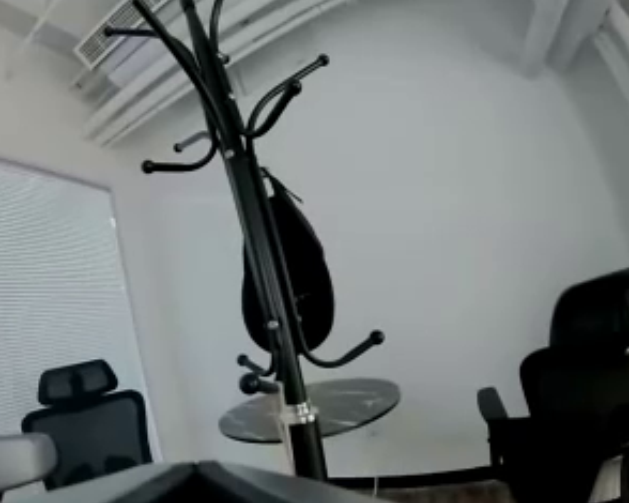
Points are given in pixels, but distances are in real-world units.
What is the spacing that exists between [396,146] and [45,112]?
2.281 meters

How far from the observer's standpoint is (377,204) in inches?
73.03

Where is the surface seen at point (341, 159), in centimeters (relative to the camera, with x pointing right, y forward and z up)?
(16.5, 194.9, 52.8)

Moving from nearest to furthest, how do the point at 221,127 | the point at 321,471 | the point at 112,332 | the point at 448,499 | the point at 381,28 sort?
the point at 321,471 < the point at 221,127 < the point at 448,499 < the point at 112,332 < the point at 381,28

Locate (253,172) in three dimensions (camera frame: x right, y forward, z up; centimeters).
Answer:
(-8.1, 45.5, 11.3)

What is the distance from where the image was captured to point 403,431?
5.344ft

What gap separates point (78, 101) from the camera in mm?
1988

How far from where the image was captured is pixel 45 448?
0.098 meters

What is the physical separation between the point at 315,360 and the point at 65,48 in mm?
3008

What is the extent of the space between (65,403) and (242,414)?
0.785 m

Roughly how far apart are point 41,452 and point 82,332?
1856 mm

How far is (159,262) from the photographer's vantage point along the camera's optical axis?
218.7 centimetres

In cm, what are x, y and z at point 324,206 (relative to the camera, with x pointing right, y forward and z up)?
(5.8, 193.3, 25.6)

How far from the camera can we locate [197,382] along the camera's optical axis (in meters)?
1.974

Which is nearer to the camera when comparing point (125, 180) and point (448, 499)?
point (448, 499)

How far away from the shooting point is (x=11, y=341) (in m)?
1.062

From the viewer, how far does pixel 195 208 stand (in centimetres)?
217.3

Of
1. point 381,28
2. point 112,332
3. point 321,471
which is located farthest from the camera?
point 381,28

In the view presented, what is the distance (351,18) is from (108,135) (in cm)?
188.2

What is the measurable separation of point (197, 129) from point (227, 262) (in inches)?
40.62

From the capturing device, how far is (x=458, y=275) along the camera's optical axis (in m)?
1.693

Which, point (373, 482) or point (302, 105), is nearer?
point (373, 482)

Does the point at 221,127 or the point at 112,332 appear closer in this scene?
the point at 221,127
